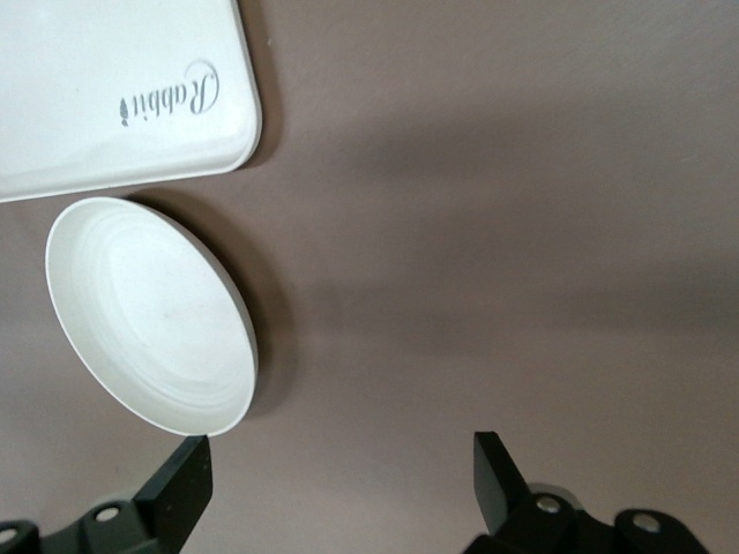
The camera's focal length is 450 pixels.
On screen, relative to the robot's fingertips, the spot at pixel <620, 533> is lower.
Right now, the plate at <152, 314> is 25.5 cm from the gripper tips.
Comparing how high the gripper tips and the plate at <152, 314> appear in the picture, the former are lower.
